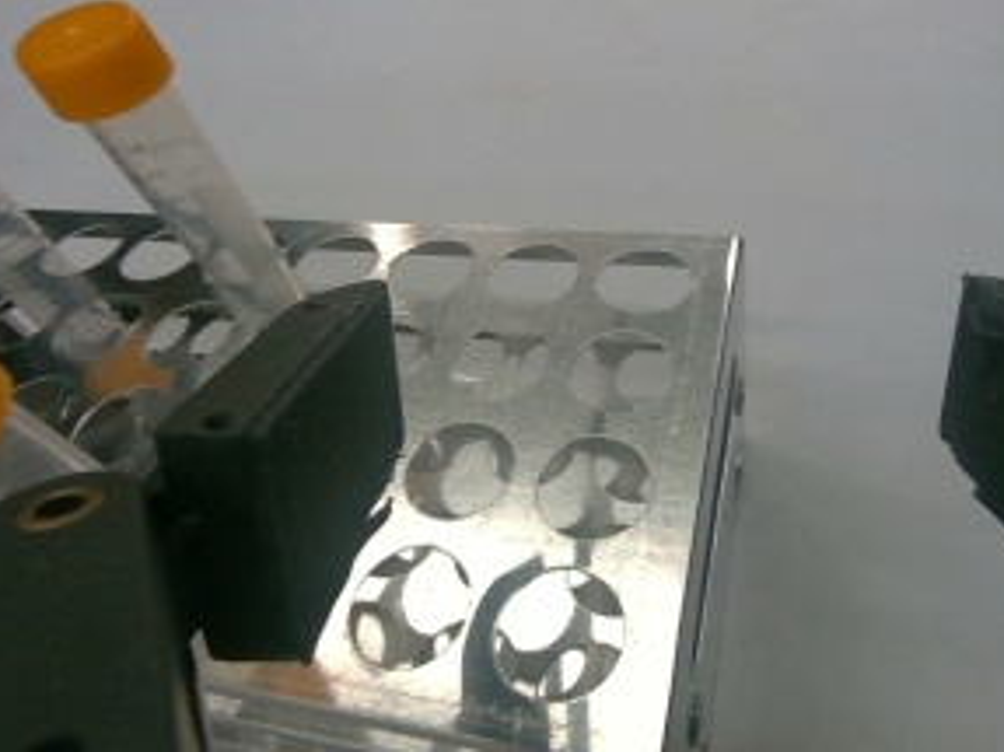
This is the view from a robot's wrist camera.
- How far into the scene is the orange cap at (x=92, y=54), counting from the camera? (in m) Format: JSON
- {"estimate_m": 0.125}
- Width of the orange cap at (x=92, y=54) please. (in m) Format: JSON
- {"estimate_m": 0.021}
